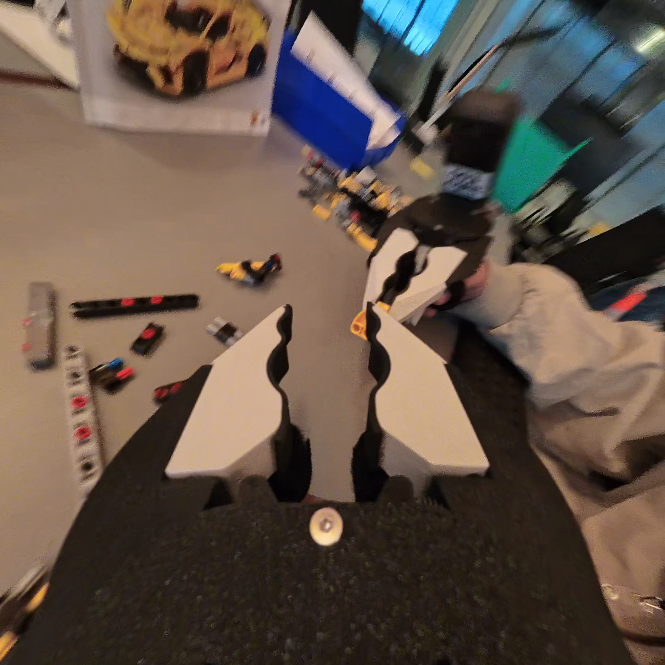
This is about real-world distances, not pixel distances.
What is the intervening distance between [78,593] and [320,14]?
1.65m

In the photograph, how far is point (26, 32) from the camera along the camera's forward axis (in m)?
0.31

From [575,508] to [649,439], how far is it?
0.13m

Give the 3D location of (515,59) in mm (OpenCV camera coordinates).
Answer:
(3074, -4583, 4676)

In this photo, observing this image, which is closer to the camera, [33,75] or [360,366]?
[360,366]

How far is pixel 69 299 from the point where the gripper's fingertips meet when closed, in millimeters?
163

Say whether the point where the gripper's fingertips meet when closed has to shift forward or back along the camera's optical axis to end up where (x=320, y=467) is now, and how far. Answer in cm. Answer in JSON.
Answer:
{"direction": "forward", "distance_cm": 3.1}

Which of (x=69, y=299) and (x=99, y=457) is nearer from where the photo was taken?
(x=99, y=457)

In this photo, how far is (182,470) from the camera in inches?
2.46

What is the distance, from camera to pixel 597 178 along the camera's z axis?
14.793ft

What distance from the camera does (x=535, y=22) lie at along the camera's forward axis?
4.44 meters

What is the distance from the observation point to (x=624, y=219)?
475.8 cm

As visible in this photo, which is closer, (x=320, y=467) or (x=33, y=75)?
(x=320, y=467)

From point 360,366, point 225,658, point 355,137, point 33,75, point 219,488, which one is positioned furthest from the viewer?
point 355,137

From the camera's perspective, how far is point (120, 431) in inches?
5.74

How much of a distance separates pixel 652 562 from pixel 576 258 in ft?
4.15

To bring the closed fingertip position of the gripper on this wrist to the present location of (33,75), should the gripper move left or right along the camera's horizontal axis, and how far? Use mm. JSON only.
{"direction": "left", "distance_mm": 297}

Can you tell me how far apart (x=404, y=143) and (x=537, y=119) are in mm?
5714

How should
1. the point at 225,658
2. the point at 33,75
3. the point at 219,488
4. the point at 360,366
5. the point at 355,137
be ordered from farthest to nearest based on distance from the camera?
the point at 355,137
the point at 33,75
the point at 360,366
the point at 219,488
the point at 225,658

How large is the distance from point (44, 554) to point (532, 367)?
41.9 cm

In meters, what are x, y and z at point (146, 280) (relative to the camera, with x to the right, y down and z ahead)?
(-0.136, -0.038, 0.205)

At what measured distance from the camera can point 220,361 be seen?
0.309 feet

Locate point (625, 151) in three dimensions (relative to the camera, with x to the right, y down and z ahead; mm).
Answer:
(4480, -2763, 4268)

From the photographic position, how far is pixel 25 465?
0.12m

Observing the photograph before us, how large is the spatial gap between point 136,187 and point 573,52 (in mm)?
7074

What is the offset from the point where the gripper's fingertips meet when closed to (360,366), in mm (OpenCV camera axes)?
(26, 45, 104)

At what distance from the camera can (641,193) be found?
456.9 cm
